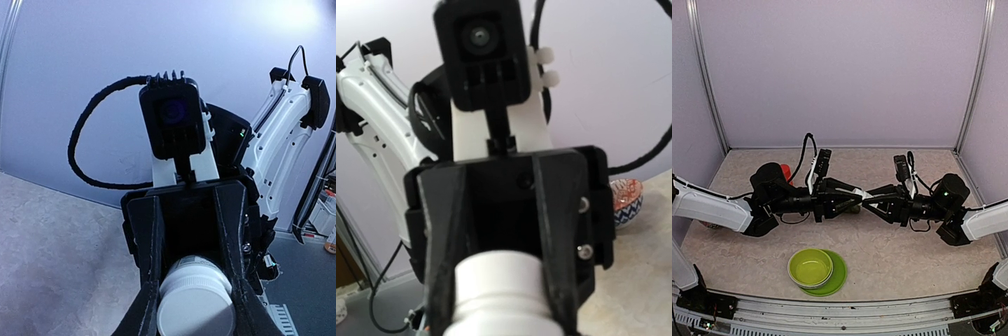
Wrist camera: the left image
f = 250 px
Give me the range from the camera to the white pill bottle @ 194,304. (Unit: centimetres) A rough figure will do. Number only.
7

